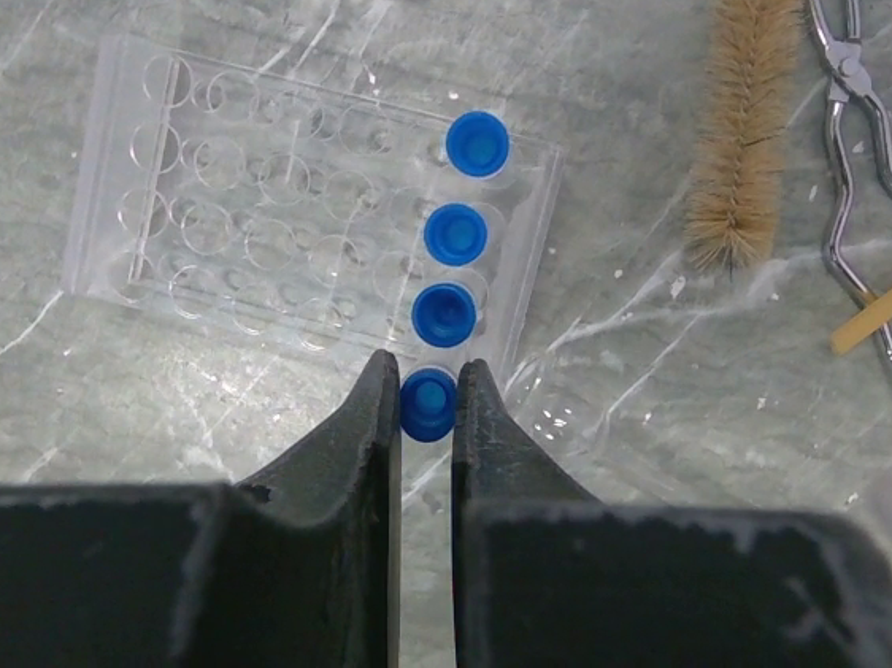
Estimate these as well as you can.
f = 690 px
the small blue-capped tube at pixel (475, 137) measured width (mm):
14
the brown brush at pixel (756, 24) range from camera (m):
0.196
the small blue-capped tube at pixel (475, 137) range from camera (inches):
5.9
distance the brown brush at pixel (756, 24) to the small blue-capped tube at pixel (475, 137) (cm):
10.2
